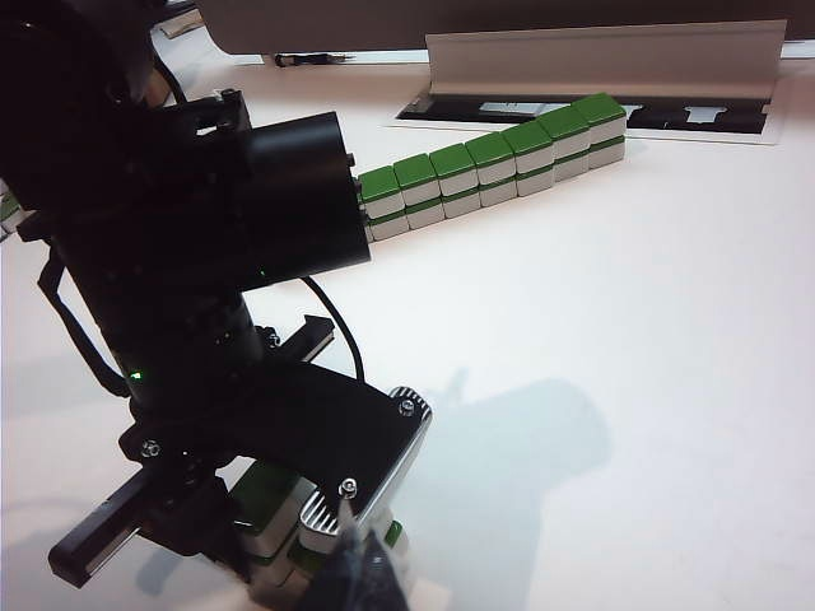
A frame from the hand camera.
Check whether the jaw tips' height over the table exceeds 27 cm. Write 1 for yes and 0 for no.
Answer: 0.
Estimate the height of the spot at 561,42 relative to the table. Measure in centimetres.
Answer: 4.4 cm.
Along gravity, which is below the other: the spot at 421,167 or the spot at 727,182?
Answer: The spot at 727,182.
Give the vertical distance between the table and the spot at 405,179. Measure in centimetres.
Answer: 4.4 cm.
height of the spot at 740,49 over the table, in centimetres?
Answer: 3.4 cm.
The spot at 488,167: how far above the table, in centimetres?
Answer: 3.8 cm.
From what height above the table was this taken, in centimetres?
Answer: 29.5 cm.
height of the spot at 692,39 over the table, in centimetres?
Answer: 4.3 cm.
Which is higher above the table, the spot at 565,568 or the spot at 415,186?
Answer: The spot at 415,186.
